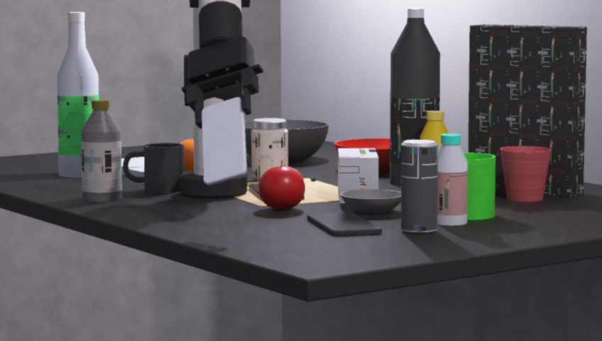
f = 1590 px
Q1. Depth to the can at (419, 187), please.
A1. I'd say 231 cm.

Q2. Check whether the distance from the camera to the surface at (265, 175) is below 550 cm. Reply YES or NO.
A2. YES

Q3. I'd like the distance from the camera to the bottle at (74, 96).
A3. Roughly 292 cm.

